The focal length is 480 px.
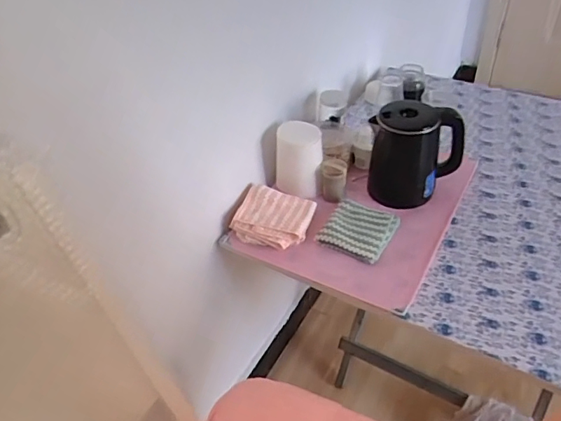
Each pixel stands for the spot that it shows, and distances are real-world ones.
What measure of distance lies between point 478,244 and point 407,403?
57.9cm

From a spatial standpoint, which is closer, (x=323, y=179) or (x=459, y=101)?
(x=323, y=179)

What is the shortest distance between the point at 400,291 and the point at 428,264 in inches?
3.46

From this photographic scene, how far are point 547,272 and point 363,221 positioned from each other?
0.318 meters

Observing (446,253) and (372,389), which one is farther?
(372,389)

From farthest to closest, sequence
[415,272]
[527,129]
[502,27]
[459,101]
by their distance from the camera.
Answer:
1. [502,27]
2. [459,101]
3. [527,129]
4. [415,272]

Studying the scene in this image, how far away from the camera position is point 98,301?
1.834 ft

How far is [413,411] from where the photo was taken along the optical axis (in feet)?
4.054

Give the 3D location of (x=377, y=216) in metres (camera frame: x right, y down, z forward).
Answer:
(0.186, 0.012, 0.923)

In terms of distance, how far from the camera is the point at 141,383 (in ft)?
2.019

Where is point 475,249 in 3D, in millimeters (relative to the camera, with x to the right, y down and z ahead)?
(347, 68, 857)

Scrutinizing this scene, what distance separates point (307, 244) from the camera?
0.879 m

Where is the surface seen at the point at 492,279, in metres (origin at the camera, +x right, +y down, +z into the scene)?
(0.351, 0.114, 0.800)

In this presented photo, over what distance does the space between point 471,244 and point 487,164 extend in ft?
0.842

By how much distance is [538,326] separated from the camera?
28.45 inches

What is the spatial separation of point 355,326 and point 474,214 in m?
0.493

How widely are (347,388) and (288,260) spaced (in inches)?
24.08

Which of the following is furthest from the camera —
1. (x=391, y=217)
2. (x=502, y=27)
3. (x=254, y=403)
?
(x=502, y=27)

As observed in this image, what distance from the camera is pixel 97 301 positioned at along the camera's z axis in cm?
55.6

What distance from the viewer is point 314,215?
94.0 centimetres

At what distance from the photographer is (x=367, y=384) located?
1.273 meters

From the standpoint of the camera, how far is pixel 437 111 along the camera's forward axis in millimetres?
883

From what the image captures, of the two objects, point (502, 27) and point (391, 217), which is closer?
point (391, 217)
